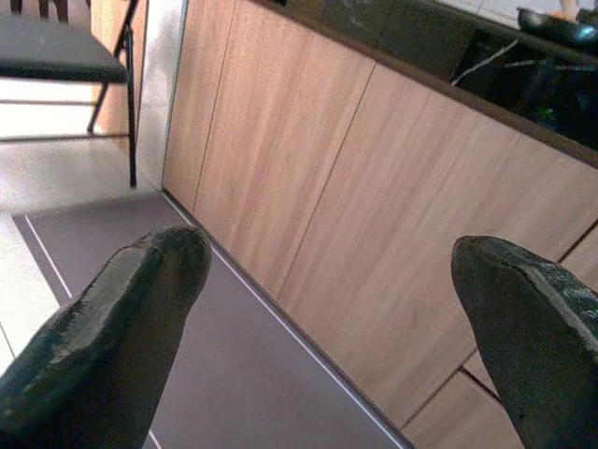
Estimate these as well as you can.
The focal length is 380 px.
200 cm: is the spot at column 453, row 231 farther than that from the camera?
no

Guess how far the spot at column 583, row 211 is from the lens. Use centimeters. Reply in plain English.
Along the camera's viewing axis, the spot at column 583, row 211 is 57.4 cm out.

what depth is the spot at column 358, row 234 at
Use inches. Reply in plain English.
From where the picture was taken, the spot at column 358, row 234 is about 34.9 in away.

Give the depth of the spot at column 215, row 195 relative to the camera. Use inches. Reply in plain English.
From the viewpoint of this photo, the spot at column 215, row 195 is 49.9 in away.

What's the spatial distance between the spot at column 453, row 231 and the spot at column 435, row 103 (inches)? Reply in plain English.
The Euclidean distance from the spot at column 453, row 231 to the spot at column 435, row 103 measures 9.6 in.

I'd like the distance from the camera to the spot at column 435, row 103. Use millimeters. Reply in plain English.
From where the picture was taken, the spot at column 435, row 103 is about 692 mm away.

